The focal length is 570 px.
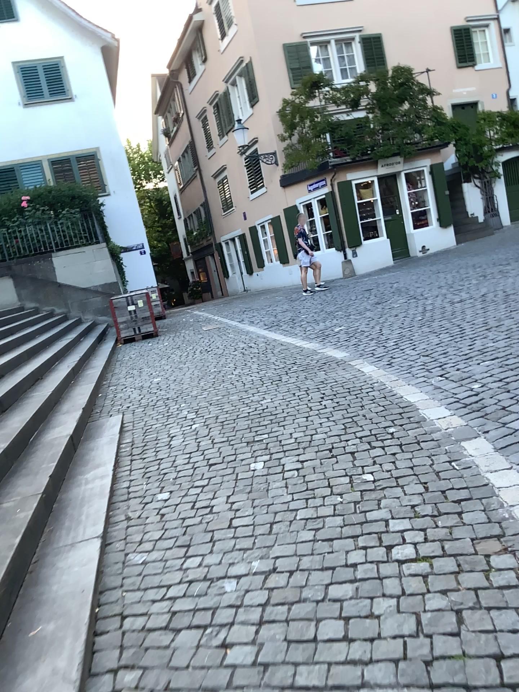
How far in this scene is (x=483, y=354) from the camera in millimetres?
4820

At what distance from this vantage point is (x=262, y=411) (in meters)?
4.63

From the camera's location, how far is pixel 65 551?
9.00 feet

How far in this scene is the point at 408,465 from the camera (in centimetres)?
308

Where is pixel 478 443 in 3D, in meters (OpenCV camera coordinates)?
(1.22, 0.58, 3.17)

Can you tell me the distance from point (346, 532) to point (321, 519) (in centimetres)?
19

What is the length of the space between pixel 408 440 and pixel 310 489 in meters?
0.76

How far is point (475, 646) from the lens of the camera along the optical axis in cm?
171

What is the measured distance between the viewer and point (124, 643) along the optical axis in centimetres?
205

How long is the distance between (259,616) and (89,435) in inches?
118

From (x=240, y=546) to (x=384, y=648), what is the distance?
91 centimetres

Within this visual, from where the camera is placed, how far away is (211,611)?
214 centimetres

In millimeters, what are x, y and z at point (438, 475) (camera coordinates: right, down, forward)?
(901, 689, 2879)

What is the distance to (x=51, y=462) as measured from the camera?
3.86m

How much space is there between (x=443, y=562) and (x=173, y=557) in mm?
1170

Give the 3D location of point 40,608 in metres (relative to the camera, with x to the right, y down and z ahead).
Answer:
(-0.86, 1.07, 2.28)

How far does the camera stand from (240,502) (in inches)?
119
